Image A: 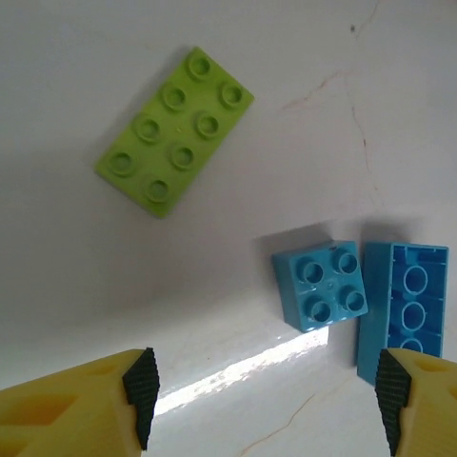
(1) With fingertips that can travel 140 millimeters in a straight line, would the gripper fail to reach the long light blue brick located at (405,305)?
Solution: no
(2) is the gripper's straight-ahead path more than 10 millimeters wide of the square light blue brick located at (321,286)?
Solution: yes
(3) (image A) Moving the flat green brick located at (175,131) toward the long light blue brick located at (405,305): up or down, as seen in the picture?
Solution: down
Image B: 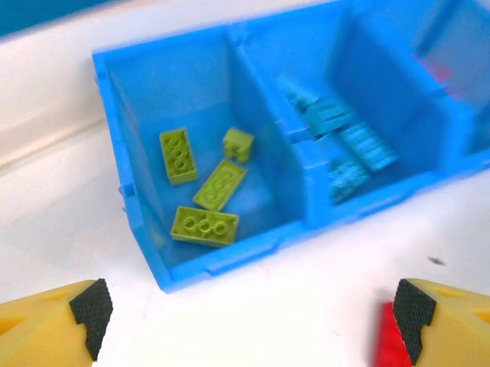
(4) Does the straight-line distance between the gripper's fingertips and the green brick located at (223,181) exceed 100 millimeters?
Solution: yes
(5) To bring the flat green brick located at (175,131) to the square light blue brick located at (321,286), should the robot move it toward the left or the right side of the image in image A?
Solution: right
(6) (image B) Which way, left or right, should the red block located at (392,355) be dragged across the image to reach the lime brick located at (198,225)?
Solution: left
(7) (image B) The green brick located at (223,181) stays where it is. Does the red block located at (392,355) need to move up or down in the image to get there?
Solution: up
